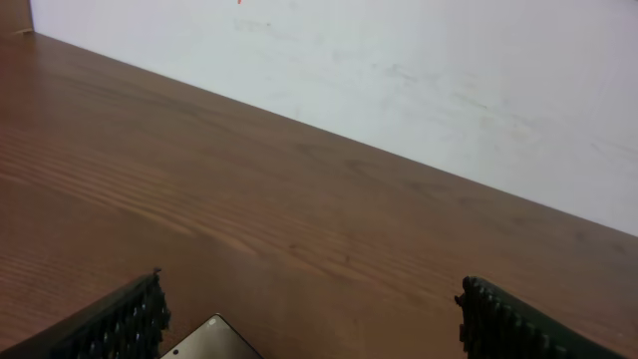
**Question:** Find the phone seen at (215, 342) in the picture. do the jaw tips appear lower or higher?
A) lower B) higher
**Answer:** B

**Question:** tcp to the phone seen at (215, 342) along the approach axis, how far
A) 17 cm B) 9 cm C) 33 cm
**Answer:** B

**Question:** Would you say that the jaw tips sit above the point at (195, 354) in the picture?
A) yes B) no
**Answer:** A

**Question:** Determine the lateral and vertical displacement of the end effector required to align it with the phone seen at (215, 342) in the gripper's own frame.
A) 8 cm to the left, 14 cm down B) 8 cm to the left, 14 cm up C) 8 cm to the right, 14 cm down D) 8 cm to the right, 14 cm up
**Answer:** A

